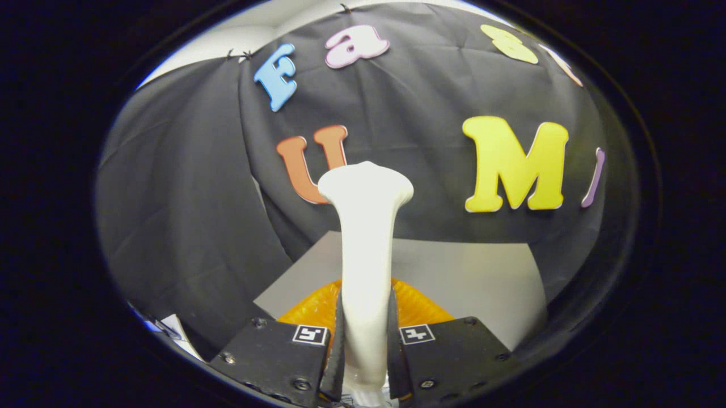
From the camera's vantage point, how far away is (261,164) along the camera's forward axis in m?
0.62

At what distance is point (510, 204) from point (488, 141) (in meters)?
0.22

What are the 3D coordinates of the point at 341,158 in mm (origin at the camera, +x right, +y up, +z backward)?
(-81, 167, -538)

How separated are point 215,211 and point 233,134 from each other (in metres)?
0.36

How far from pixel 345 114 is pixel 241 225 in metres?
0.63

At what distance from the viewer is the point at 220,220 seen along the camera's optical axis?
535mm

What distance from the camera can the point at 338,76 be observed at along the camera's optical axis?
1.347ft

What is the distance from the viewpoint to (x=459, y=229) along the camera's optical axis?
0.52 metres

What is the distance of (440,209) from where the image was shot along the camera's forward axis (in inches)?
20.21

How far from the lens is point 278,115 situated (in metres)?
0.53

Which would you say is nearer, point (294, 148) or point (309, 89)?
point (309, 89)

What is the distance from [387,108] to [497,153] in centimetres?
33.0

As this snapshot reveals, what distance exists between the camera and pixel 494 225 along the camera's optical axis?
1.535 feet

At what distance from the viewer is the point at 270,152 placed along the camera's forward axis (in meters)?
0.61

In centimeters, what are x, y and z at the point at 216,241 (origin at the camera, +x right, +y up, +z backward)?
(-59.7, -15.9, -51.8)

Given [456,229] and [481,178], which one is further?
[456,229]

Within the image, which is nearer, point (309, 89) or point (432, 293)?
point (432, 293)
